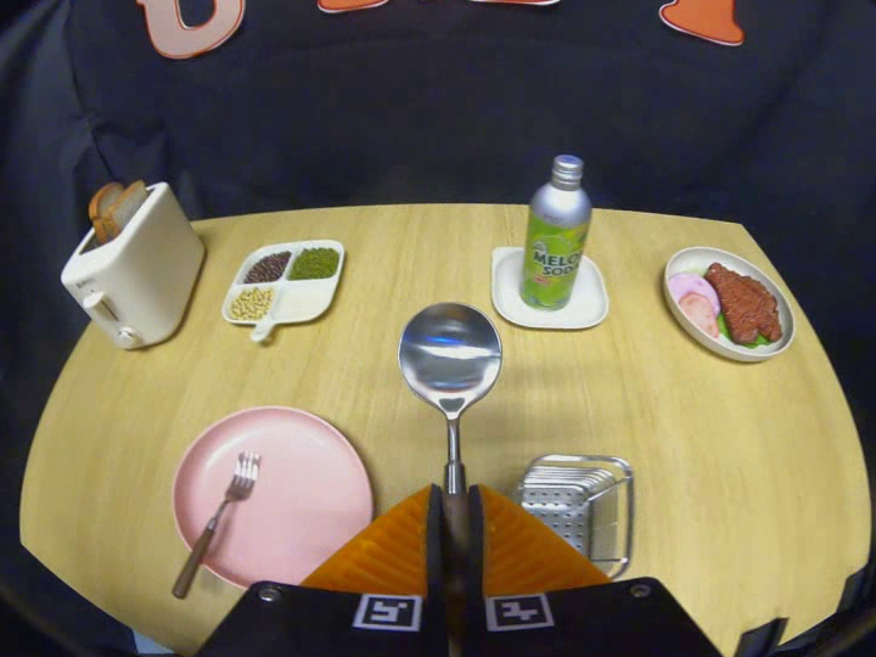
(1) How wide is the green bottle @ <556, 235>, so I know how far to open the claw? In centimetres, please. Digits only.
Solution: 5.6
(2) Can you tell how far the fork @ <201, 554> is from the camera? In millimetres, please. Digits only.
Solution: 239
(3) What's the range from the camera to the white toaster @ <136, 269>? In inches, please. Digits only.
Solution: 14.3
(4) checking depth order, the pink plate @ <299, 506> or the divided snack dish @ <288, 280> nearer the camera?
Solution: pink plate
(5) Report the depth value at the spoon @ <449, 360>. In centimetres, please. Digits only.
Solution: 15.5
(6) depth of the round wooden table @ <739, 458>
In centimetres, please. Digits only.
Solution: 30.3
